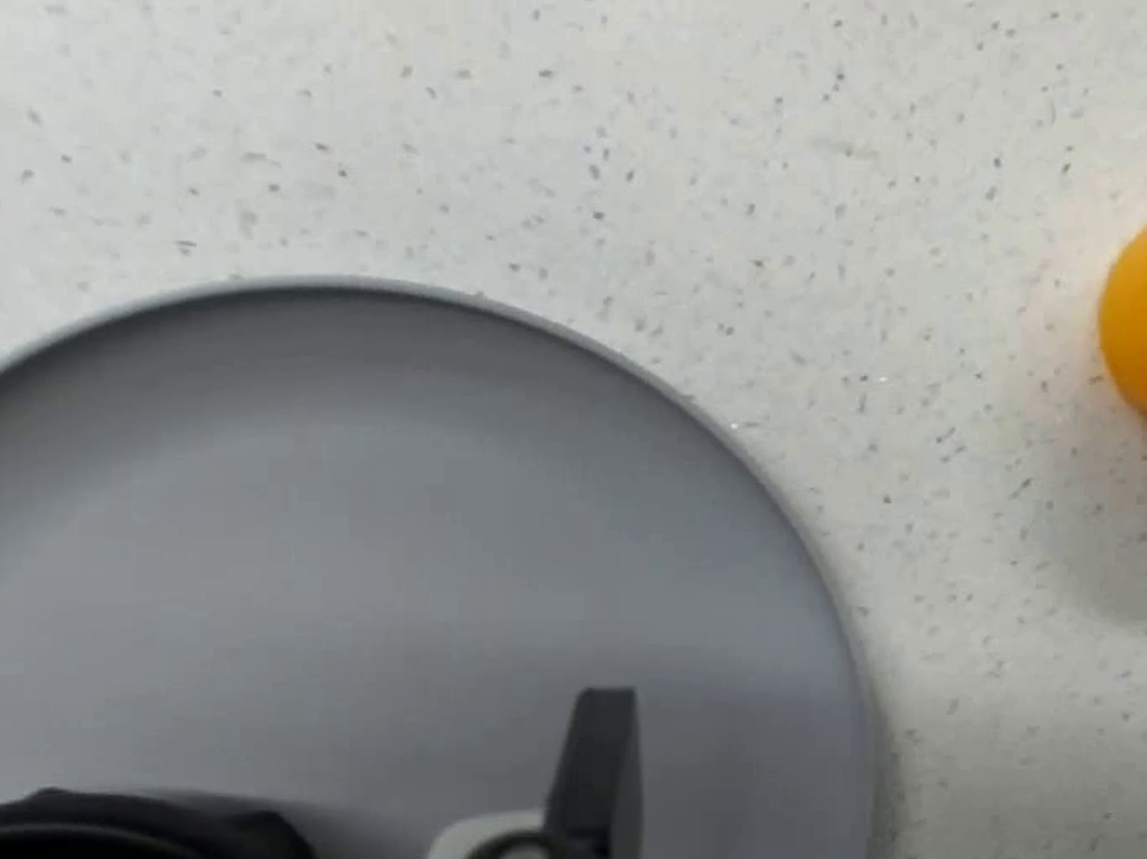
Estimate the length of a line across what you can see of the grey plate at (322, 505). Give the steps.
Physical size ≈ 14.2 cm
Opposite edges: (312, 841), (334, 282)
Size in pixels = √((334 − 312)² + (841 − 282)²) = 559 px
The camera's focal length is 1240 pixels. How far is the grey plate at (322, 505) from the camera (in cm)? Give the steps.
Distance from the camera = focal length × physical size ÷ size in pixels = 1240 × 14.2 ÷ 559 = 31.5 cm
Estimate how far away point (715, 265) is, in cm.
30.4
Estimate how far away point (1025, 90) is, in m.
0.31
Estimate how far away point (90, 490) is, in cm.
28.5
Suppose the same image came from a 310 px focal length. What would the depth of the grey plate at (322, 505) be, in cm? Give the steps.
Distance from the camera = focal length × physical size ÷ size in pixels = 310 × 14.2 ÷ 559 = 7.9 cm
